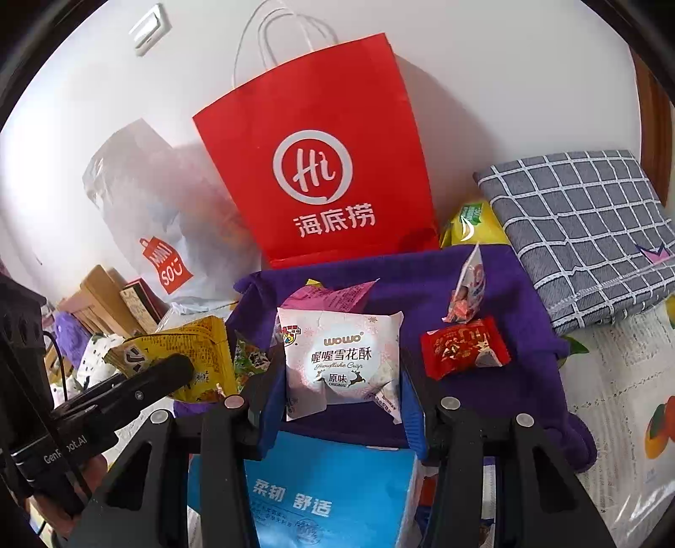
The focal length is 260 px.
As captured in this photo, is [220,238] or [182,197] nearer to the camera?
[182,197]

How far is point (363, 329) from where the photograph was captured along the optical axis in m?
0.104

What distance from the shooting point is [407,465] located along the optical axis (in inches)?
4.29

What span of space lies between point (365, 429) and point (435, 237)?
0.213m

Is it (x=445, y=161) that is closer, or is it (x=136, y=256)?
(x=445, y=161)

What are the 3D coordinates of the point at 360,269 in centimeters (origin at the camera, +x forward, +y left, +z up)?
(30.5, -2.1, 1.9)

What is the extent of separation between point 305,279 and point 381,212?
0.130 meters

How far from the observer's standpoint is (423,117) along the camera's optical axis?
27.3 cm

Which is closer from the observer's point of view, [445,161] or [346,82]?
[346,82]

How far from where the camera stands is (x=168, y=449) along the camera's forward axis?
50 millimetres

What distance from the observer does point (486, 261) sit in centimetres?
24.7

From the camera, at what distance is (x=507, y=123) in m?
0.246

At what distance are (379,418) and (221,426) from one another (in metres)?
0.154

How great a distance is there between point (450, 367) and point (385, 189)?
0.178 meters

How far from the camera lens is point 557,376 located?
128 mm

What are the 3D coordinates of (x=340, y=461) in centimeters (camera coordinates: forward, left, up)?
(11.9, 0.1, -9.6)

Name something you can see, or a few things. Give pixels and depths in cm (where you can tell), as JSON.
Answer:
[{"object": "blue tissue pack", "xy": [328, 497], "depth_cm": 10.2}, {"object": "purple towel", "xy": [519, 303], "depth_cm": 19.5}, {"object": "small upright candy packet", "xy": [470, 286], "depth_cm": 14.1}, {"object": "grey checked pillow", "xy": [590, 227]}, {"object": "red packet", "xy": [464, 345], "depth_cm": 18.6}, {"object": "yellow packet", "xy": [473, 223], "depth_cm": 27.1}]

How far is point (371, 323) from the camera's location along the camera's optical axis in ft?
0.349
